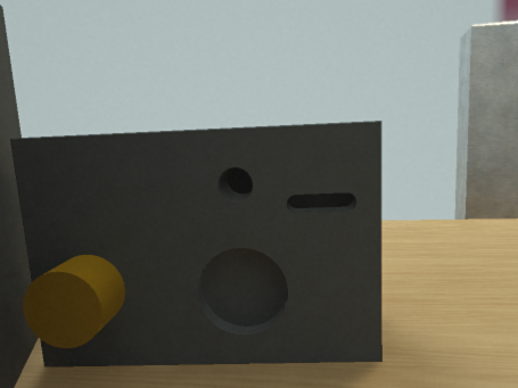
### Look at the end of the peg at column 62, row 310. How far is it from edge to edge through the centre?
0.03 metres

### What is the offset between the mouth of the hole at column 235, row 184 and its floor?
0.03 metres

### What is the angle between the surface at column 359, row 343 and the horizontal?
90 deg

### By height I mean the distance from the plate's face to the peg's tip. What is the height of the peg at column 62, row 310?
0.03 metres

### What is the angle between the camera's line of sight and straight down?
83 deg

